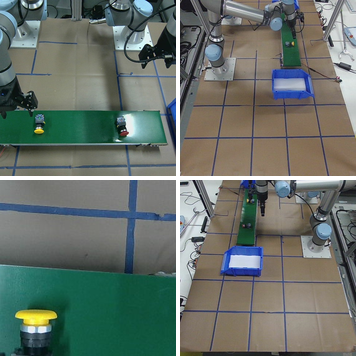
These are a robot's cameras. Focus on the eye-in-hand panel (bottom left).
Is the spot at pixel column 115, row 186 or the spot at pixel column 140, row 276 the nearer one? The spot at pixel column 140, row 276.
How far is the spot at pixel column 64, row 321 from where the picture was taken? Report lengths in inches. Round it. 11 in.
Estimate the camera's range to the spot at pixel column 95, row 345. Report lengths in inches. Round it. 11 in.
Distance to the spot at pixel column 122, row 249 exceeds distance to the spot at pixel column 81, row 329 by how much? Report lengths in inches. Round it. 3 in.
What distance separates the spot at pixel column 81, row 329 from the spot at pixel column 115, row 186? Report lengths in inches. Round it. 8 in.
